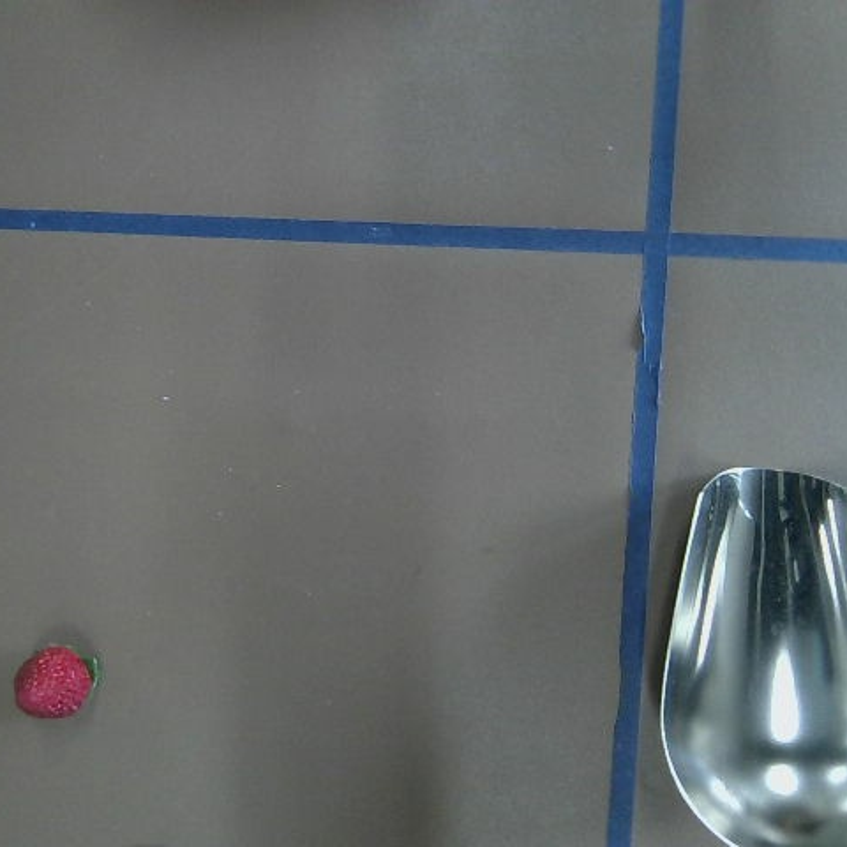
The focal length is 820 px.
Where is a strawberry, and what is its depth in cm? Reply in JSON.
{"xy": [55, 680], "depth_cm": 35.0}
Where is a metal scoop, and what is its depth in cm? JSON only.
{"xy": [789, 662], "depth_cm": 32.1}
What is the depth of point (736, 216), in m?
0.348
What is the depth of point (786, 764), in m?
0.316
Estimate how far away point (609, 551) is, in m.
0.349
